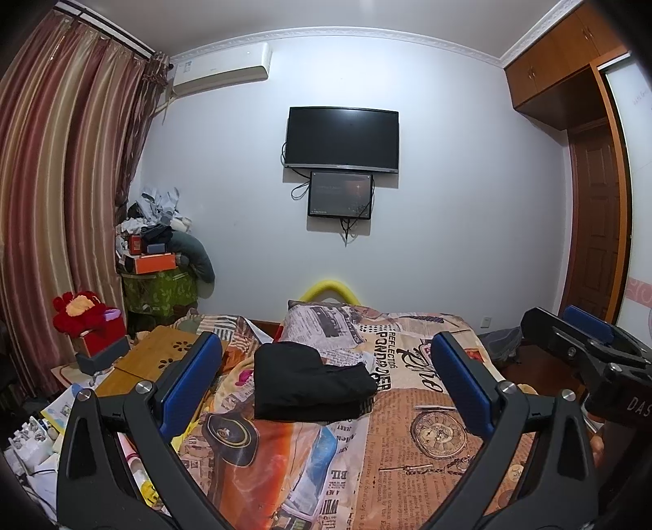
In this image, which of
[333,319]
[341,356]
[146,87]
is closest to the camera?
[341,356]

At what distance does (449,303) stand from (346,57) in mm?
1938

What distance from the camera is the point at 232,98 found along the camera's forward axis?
146.4 cm

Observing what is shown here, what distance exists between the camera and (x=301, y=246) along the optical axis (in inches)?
64.41

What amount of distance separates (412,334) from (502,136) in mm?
1673

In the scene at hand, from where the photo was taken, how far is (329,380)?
1.644ft

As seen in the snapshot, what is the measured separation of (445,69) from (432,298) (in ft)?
5.738

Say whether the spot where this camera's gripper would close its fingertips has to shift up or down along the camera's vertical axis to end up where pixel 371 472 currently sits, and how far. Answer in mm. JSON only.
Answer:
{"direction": "down", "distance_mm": 327}

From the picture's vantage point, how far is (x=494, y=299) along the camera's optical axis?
1598 mm

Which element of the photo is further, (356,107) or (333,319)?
(356,107)

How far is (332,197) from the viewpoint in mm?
1495

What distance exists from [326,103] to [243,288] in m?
1.409

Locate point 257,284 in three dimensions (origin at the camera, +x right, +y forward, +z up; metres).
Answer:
(-0.488, 1.704, -0.151)

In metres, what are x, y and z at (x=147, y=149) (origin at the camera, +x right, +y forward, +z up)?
(-1.527, 1.563, 0.967)

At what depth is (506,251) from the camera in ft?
5.012

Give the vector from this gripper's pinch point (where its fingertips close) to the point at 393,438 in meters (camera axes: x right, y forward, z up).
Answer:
(0.131, 0.264, -0.312)

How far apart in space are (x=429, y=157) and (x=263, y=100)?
121.2 centimetres

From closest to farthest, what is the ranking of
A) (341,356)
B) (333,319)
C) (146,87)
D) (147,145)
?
(341,356), (333,319), (146,87), (147,145)

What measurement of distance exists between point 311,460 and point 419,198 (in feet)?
5.044

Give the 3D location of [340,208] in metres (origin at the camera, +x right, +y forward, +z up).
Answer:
(0.081, 1.505, 0.333)

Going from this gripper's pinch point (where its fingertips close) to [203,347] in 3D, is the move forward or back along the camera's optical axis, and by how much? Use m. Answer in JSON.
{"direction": "back", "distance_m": 0.031}

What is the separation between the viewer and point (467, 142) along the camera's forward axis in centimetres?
141.2

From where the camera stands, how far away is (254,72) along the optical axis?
134.9 centimetres

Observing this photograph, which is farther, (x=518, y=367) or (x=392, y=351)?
(x=518, y=367)

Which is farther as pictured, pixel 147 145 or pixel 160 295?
pixel 147 145

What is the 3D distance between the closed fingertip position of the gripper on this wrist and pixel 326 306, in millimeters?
833

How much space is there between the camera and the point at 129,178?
1444mm
